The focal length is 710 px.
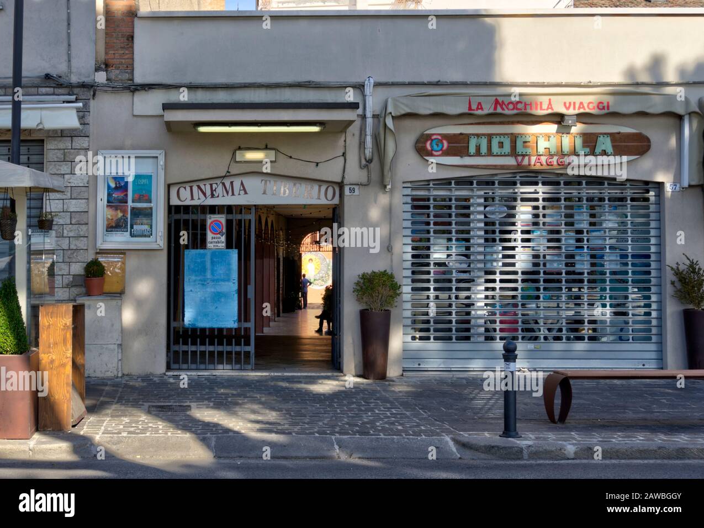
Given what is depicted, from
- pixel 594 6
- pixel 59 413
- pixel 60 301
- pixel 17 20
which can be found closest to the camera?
pixel 59 413

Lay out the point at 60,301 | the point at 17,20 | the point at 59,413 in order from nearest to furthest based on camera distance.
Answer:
1. the point at 59,413
2. the point at 17,20
3. the point at 60,301

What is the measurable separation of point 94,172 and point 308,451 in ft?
22.0

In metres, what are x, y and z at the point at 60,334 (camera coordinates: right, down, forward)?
(-3.26, 0.79, 7.94)

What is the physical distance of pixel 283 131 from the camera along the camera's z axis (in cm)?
1145

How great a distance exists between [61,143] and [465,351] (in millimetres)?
7541

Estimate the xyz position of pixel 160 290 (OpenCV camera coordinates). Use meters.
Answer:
(-3.13, 0.44, 11.63)

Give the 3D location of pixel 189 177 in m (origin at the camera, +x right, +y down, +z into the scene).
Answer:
(-2.68, -1.43, 11.71)

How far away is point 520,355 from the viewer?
11.9m

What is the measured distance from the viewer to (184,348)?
12000 mm

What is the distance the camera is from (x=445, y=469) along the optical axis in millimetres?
6881

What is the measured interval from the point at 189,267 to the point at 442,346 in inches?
176

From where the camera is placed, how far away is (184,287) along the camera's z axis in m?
11.9

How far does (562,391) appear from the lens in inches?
334

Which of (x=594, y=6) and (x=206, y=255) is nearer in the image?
(x=206, y=255)

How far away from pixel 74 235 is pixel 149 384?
2.84m

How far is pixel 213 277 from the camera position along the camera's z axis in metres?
12.0

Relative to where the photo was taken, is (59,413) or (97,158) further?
(97,158)

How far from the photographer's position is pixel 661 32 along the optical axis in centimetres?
1186

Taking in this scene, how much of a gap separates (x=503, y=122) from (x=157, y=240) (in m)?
6.01

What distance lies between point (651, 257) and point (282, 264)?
15.5 m

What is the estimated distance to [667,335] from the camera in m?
11.8

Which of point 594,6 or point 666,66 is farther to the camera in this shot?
point 594,6
